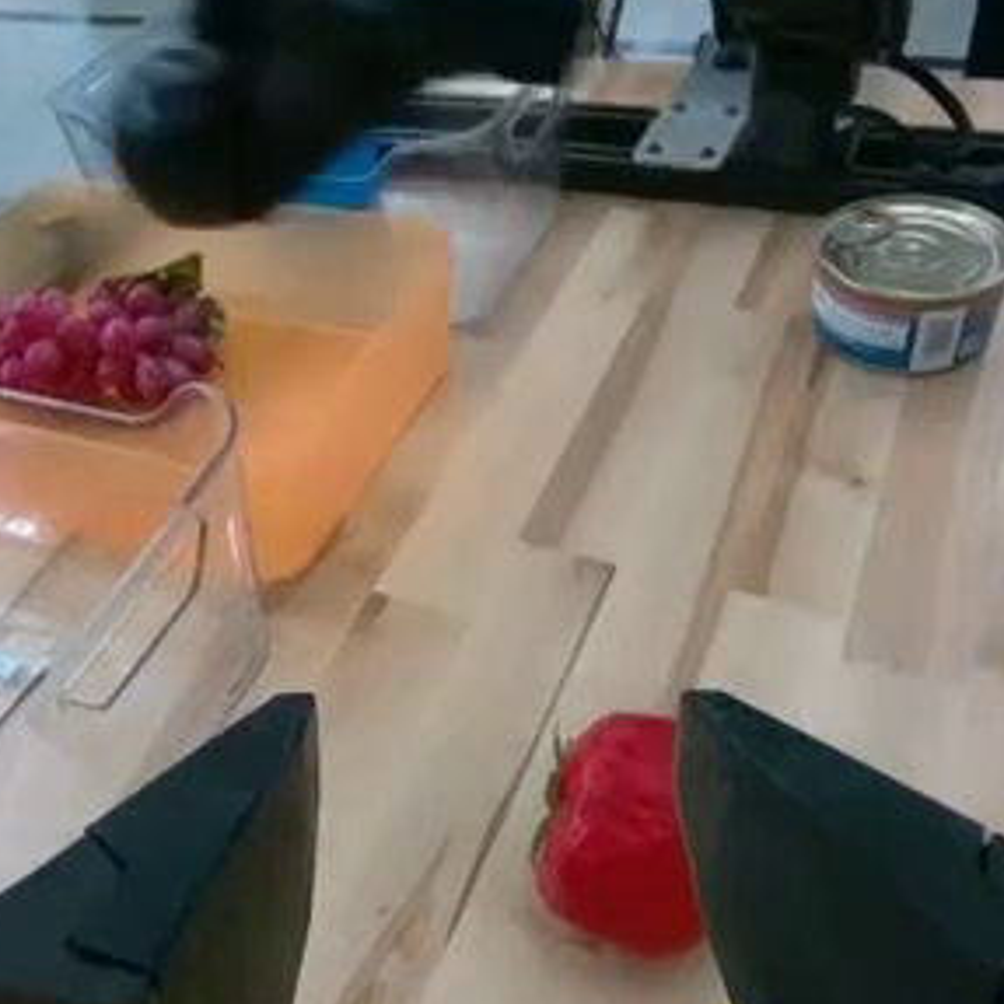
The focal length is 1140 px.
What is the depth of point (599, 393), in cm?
52.9
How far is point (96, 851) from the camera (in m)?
0.072
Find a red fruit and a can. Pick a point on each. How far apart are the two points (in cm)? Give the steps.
Red fruit: at (613, 876), depth ~ 30.7 cm
Can: at (918, 250), depth ~ 50.6 cm
Offset across the image ~ 28.1 cm
Depth offset = 50.6 - 30.7 = 19.9 cm
Straight-line distance = sqrt(offset across the image**2 + depth offset**2) = sqrt(28.1**2 + 19.9**2) = 34.4 cm
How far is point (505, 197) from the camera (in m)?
0.656
